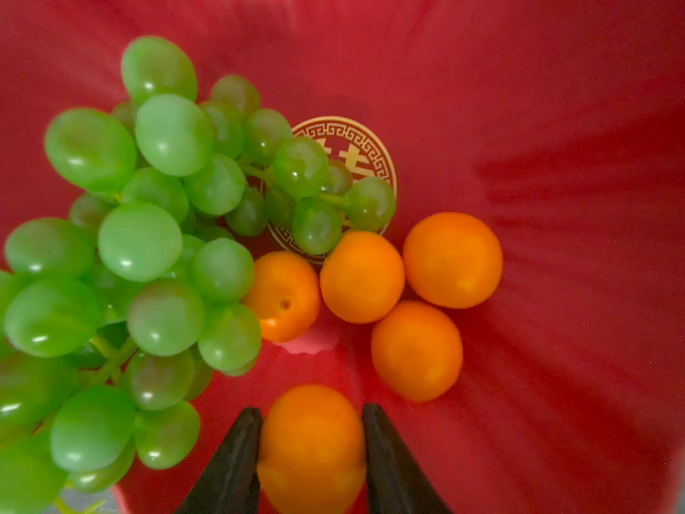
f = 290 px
1. To nest the grapes at (140,240) onto the orange at (311,449), which horizontal direction must the grapes at (140,240) move as the camera sees it: left or right? Return JSON.
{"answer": "right"}
2. If your eyes travel down the frame, which of the grapes at (140,240) or the orange at (311,449) is the final one they meet? Return JSON.
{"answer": "the orange"}
3. If I flick the grapes at (140,240) sideways toward whichever left-or-right border of the image is farthest, does it go right or left? Return JSON.
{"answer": "right"}
4. Would the red bowl at (575,133) be on the left or right hand side of a person looking over the camera's shoulder? Return JSON.
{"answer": "right"}
